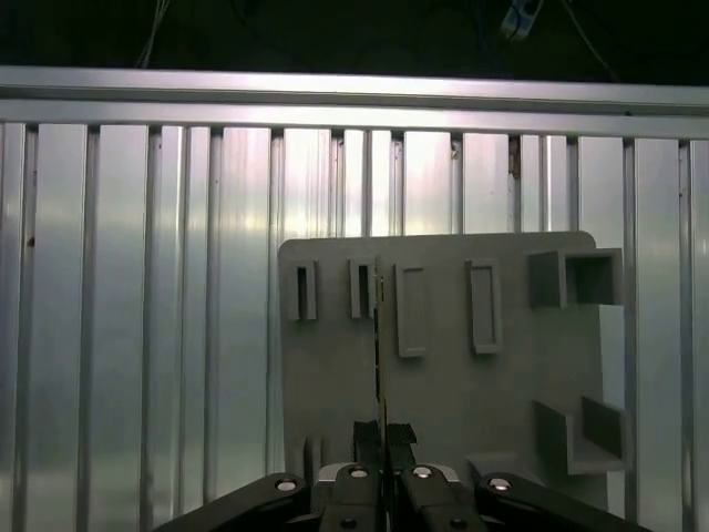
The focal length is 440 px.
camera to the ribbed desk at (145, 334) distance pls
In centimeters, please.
28.1 centimeters
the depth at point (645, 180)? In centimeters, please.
29.6 centimeters
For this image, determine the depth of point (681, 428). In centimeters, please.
29.2 centimeters
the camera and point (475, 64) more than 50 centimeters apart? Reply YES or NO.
YES
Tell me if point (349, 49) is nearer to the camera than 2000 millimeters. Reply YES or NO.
YES
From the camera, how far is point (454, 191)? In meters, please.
0.292 meters
